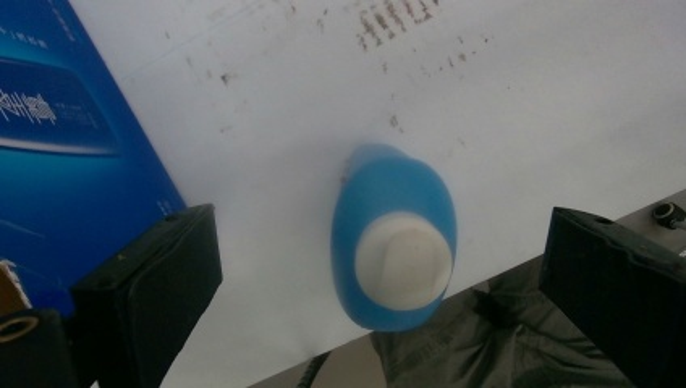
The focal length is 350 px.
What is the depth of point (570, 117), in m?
0.291
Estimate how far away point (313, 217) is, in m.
0.308
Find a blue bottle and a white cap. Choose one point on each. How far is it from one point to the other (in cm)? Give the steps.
Blue bottle: at (393, 230), depth ≈ 11.3 cm
White cap: at (403, 256), depth ≈ 11.1 cm
Offset across the image ≈ 0.8 cm
Depth offset = 11.3 - 11.1 = 0.2 cm
Straight-line distance = sqrt(offset across the image^2 + depth offset^2) = sqrt(0.8^2 + 0.2^2) = 0.8 cm
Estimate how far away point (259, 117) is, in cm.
29.6
